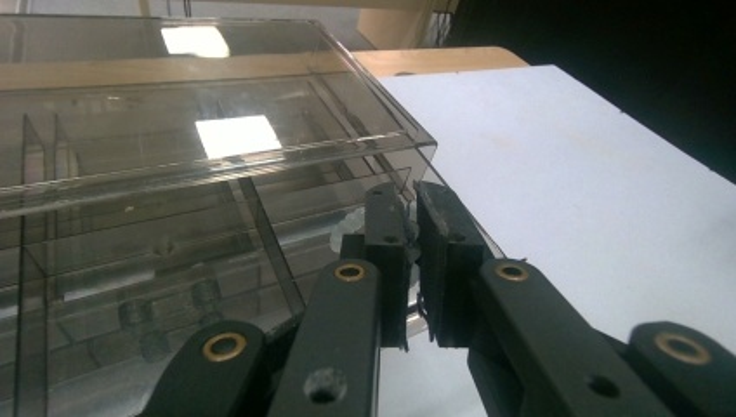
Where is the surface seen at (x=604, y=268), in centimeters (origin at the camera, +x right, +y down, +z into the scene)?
(18.7, 4.8, 29.3)

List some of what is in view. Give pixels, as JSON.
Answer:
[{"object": "clear box", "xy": [176, 174]}]

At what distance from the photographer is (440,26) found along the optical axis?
1.682 metres

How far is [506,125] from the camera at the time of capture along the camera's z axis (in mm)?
410

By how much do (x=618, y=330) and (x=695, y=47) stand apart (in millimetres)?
899

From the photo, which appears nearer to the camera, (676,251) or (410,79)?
(676,251)

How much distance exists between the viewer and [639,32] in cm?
90.2

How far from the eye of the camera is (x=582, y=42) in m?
1.028

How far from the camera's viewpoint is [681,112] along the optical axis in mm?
857

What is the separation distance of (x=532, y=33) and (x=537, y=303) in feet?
4.370

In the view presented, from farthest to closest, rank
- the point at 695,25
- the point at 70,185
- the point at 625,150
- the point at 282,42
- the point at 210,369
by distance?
the point at 695,25, the point at 625,150, the point at 282,42, the point at 70,185, the point at 210,369

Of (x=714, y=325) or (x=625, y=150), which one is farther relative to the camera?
(x=625, y=150)

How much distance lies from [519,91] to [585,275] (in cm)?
28.5

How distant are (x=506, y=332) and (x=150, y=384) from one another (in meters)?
0.173

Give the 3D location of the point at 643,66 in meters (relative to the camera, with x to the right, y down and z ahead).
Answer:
(0.676, -0.344, 0.909)

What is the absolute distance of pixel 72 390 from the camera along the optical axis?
0.162m

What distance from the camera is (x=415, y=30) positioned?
65.16 inches

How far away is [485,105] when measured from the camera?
434 mm
